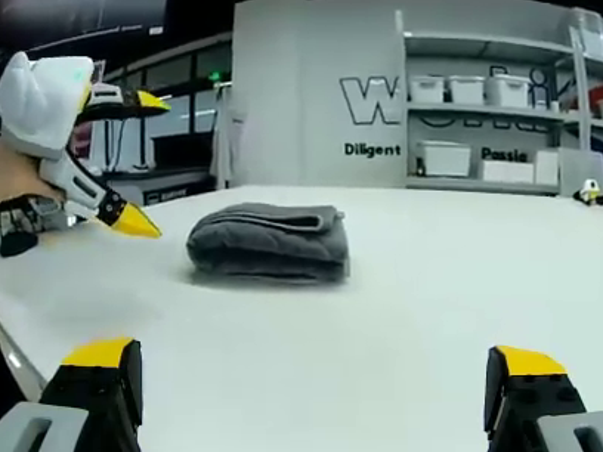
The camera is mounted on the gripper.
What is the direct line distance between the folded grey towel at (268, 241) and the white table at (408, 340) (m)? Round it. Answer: ~0.17 m.
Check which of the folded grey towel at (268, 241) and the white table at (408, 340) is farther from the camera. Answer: The folded grey towel.
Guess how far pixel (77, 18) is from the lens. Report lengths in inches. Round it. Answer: ~18 in.
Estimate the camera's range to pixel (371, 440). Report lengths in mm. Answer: ~131 mm.
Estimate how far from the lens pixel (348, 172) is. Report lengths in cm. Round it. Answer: ~293 cm.
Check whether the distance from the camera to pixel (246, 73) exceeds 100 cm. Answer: Yes.
